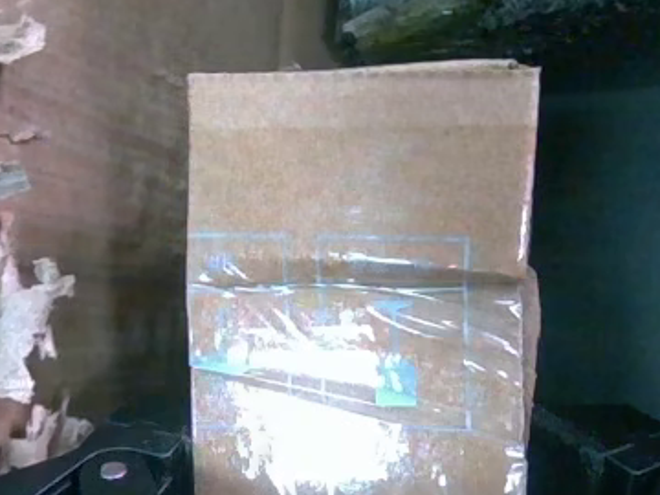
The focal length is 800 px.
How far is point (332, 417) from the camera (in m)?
0.131
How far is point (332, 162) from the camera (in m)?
0.128
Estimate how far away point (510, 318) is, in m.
0.127
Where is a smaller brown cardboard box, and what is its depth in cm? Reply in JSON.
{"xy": [358, 167], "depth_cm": 12.8}
